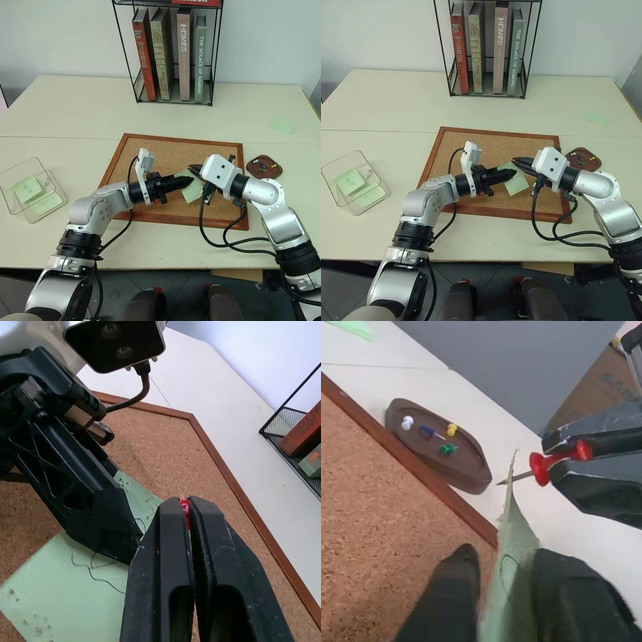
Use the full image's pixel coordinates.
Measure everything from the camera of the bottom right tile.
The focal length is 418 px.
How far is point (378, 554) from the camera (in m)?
0.185
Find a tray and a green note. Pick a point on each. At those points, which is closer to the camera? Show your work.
Tray: at (472, 471), depth ≈ 32.9 cm
Green note: at (514, 621), depth ≈ 8.3 cm
Comparison: 8.3 < 32.9
Answer: green note
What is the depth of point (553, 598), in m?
0.079
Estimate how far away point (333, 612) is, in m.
0.148
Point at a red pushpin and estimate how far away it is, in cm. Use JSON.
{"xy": [539, 469], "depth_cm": 9.1}
